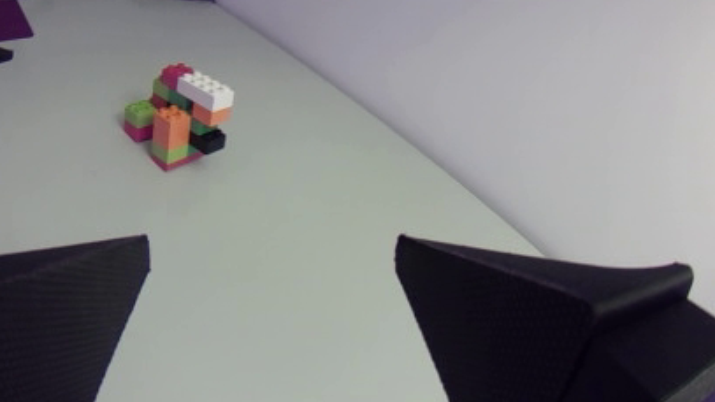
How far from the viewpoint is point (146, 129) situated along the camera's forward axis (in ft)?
1.469

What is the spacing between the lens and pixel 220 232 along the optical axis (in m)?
0.415

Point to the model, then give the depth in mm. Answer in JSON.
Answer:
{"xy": [181, 120], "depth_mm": 414}

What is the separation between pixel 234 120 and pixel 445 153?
402 mm

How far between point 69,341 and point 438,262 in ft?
0.272

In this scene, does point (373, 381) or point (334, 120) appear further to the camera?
point (334, 120)

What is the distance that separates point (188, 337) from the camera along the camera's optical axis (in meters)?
0.313

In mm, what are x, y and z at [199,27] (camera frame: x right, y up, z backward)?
(-348, 389, -787)

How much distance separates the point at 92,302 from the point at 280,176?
1.528ft

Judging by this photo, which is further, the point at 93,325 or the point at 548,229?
the point at 548,229

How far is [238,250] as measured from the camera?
0.410 m

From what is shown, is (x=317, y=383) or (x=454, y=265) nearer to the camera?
(x=454, y=265)

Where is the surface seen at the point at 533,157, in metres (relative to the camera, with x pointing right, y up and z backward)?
(0.317, 0.067, -0.665)

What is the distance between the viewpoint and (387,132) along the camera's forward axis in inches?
30.13

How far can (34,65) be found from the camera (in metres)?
0.446

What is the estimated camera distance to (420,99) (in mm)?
746

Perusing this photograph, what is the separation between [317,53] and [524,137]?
0.478 metres

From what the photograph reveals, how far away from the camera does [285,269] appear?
0.422m
